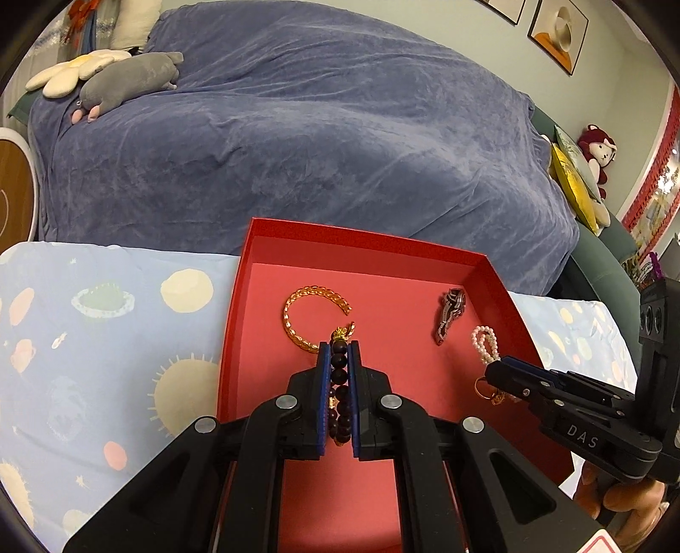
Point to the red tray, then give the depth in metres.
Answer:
[366, 255], 0.239 metres

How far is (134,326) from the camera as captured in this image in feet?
0.507

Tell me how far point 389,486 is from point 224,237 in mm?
688

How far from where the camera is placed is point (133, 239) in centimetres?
60.1

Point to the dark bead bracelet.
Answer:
[339, 383]

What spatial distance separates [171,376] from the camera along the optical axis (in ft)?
0.472

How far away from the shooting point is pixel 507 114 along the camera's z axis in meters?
0.946

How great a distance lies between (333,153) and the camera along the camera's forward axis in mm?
582

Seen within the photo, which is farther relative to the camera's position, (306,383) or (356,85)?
(356,85)

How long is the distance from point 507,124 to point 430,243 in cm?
128.4

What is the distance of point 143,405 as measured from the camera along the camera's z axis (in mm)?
123

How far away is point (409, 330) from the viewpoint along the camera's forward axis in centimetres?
22.6

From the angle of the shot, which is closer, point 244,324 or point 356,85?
point 244,324

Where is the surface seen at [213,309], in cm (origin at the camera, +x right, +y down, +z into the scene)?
(-10.0, 1.8, 18.9)

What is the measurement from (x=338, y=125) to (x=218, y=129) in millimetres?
310

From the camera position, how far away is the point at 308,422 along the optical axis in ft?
0.233

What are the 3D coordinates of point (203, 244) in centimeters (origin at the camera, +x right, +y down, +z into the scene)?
(-38.9, -11.7, 66.5)

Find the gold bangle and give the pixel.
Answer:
(313, 317)

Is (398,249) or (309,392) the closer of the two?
(309,392)
